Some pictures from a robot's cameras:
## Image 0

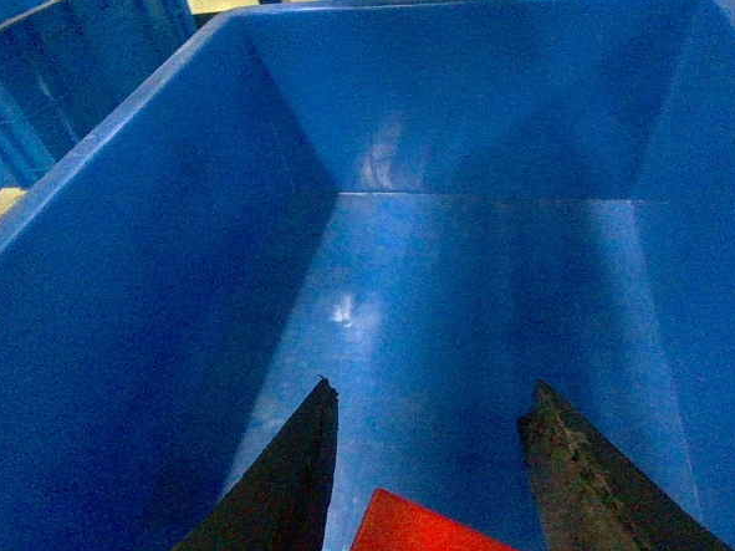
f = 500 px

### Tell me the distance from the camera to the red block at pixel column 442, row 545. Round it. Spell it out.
Seven centimetres

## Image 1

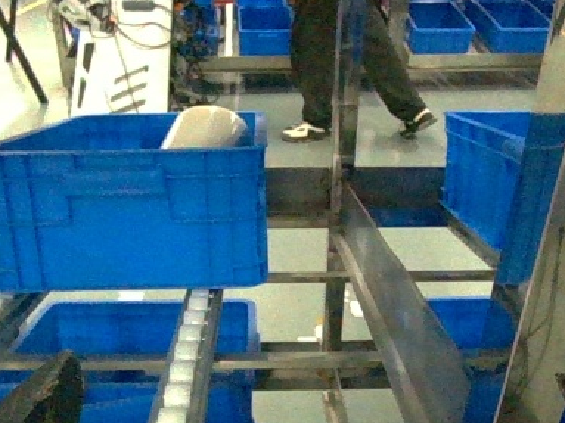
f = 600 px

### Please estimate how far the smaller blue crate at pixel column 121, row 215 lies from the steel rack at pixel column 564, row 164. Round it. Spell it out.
Fifty centimetres

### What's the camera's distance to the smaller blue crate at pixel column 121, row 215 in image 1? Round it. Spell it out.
Sixty-five centimetres

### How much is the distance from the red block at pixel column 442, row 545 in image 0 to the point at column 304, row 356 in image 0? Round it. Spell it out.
Twenty-nine centimetres

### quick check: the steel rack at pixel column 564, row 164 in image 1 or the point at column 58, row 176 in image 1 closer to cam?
The steel rack at pixel column 564, row 164 in image 1

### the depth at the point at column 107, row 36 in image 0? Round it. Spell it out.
Sixty-two centimetres

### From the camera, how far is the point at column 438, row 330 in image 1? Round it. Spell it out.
Fifty-one centimetres

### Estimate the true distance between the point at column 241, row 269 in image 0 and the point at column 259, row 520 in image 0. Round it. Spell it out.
Thirty-five centimetres

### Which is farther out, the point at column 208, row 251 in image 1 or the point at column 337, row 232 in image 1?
The point at column 337, row 232 in image 1

